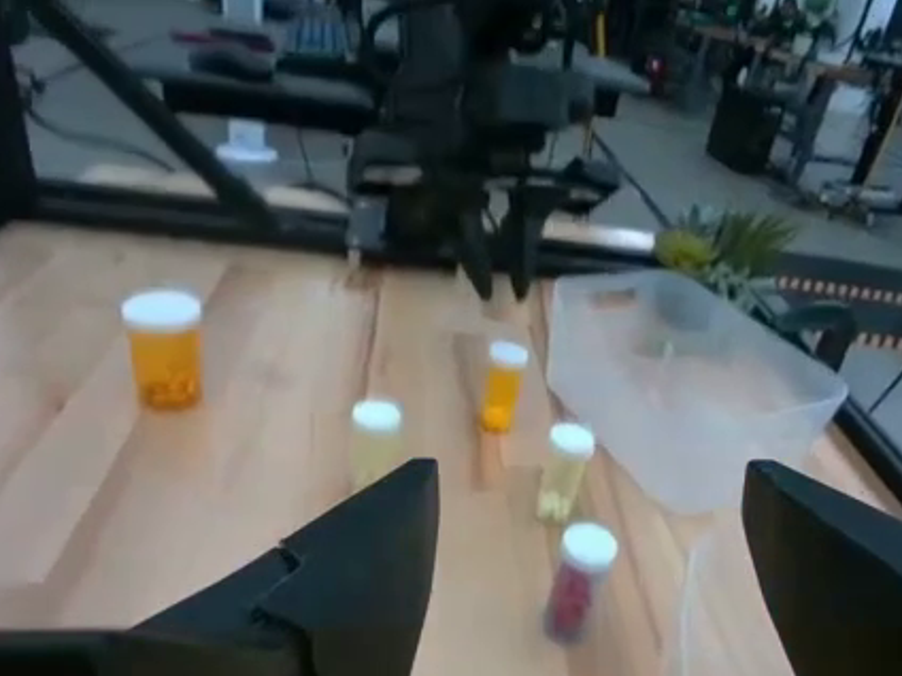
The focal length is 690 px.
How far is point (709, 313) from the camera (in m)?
0.566
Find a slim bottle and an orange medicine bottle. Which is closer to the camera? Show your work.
Slim bottle: pixel (571, 436), depth ≈ 39.4 cm
Orange medicine bottle: pixel (509, 356), depth ≈ 46.3 cm
Depths: 39.4 < 46.3
Answer: slim bottle
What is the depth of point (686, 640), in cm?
36.1
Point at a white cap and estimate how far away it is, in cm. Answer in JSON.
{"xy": [160, 311], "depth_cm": 41.5}
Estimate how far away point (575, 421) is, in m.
0.515
